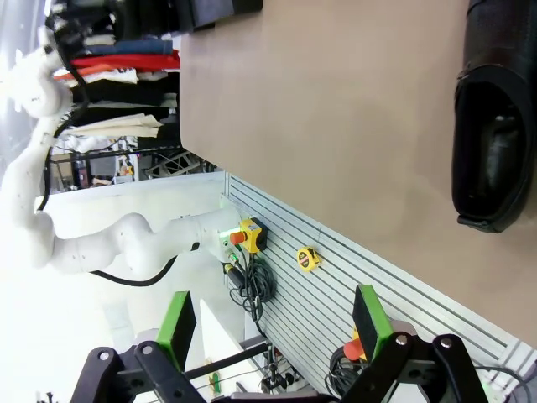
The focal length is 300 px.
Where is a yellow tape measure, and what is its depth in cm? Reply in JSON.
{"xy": [308, 260], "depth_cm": 73.4}
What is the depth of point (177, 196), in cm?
205.2
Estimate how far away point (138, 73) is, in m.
1.569
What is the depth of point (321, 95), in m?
0.436
